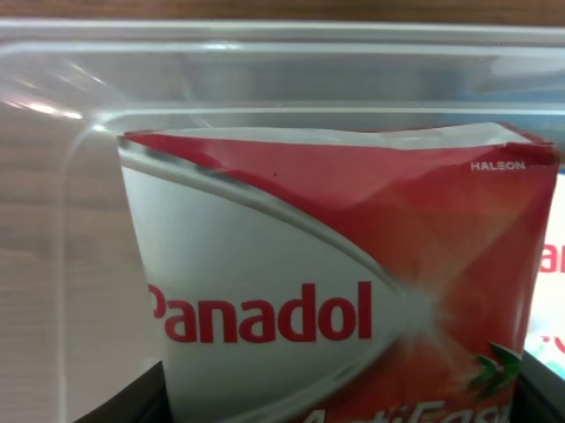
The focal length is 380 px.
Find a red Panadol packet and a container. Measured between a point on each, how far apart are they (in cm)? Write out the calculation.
Red Panadol packet: pixel (341, 244), depth ≈ 5.8 cm
Container: pixel (67, 82), depth ≈ 15.5 cm
Offset in the image plane ≈ 12.5 cm
Depth offset = 15.5 − 5.8 = 9.7 cm
Straight-line distance = √(offset in the image plane² + depth offset²) = √(12.5² + 9.7²) = 15.8 cm
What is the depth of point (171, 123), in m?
0.16
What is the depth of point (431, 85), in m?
0.17
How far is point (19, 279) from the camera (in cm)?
15.4
